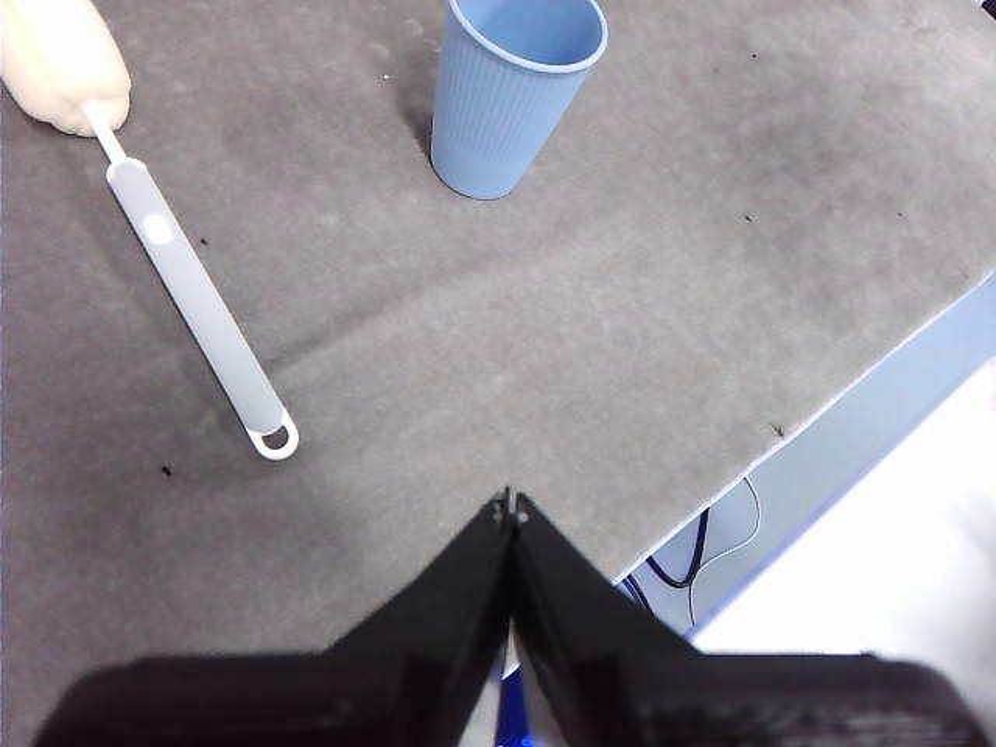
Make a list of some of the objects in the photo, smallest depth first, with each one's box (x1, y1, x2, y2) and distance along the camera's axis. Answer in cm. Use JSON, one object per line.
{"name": "blue plastic cup", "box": [431, 0, 608, 199], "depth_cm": 31.9}
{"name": "white bottle brush", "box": [0, 0, 299, 461], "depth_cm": 33.5}

